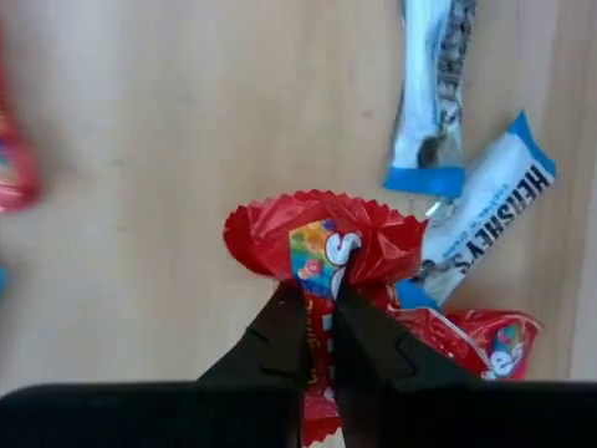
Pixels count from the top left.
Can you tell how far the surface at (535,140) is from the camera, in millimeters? 177
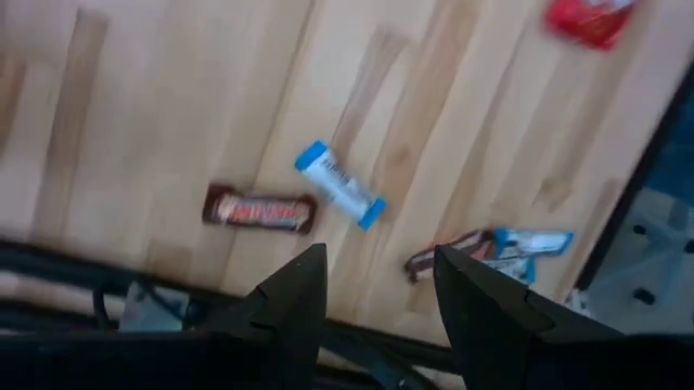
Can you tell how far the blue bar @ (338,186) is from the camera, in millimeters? 309
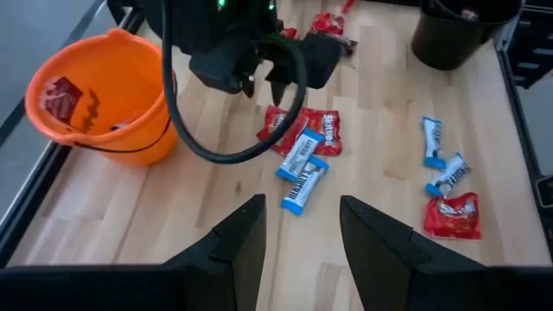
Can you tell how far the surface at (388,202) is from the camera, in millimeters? 414
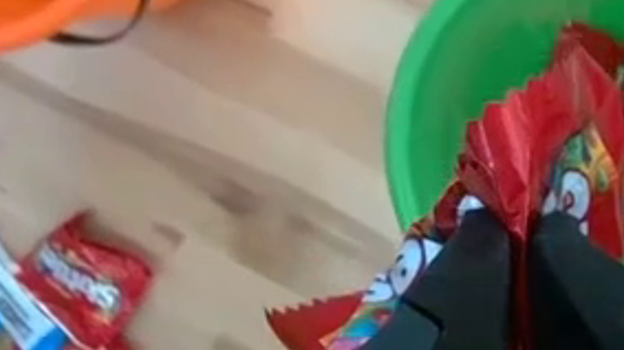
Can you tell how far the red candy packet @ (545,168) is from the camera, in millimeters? 106
